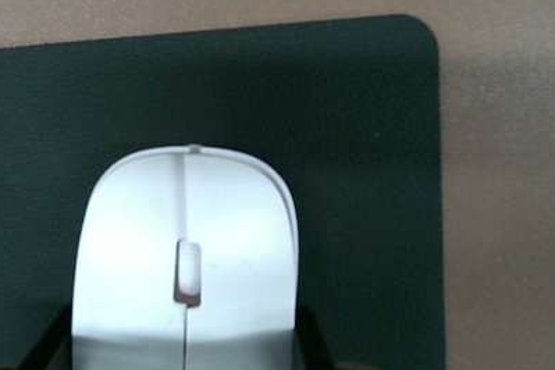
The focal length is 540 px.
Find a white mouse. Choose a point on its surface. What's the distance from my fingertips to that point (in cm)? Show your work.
Where the fingertips would meet: pixel (186, 351), depth: about 16.4 cm
White mouse: pixel (189, 252), depth: about 14.2 cm
Forward = object depth - fingertip depth = 14.2 - 16.4 = -2.2 cm
Right of the fingertips: about 0.2 cm
Down from the fingertips: about -3.5 cm
Total distance = sqrt(forward^2 + right^2 + down^2) = sqrt((-2.2)^2 + 0.2^2 + (-3.5)^2) = 4.1 cm
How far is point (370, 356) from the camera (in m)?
0.16
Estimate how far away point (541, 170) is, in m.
0.16
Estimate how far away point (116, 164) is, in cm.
14.5
